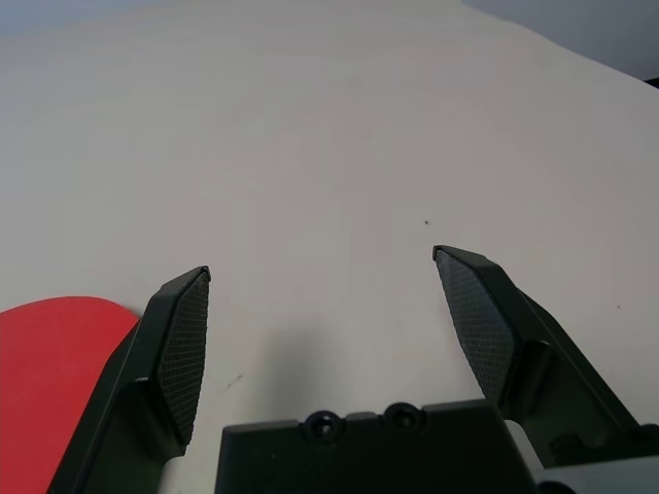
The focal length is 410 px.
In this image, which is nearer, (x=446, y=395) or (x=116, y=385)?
(x=116, y=385)

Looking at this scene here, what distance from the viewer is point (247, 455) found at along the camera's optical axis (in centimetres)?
6.1

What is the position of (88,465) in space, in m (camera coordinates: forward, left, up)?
(0.064, 0.038, -0.035)

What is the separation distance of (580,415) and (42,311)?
9.47 inches

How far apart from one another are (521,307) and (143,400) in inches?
3.27

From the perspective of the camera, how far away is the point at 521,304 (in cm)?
9.1

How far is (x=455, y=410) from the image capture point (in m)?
0.066

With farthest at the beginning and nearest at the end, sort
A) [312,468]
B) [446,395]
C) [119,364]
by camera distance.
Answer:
[446,395], [119,364], [312,468]

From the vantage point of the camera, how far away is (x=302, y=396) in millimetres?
171

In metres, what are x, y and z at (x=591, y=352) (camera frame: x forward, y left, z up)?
(0.177, -0.118, -0.047)

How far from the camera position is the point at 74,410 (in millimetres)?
175

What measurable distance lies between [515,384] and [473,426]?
0.099ft

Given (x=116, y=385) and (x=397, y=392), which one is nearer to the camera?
(x=116, y=385)

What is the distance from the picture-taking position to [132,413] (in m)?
0.079

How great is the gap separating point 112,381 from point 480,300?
0.276ft

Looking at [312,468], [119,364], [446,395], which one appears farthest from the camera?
[446,395]

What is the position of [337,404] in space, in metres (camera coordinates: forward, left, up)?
(0.168, -0.005, -0.066)

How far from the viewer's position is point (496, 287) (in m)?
0.097

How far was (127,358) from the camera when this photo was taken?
8.4 centimetres

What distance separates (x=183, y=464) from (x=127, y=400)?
3.89 inches

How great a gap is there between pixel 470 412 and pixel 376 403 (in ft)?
0.357

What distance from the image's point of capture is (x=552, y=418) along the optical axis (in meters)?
0.080
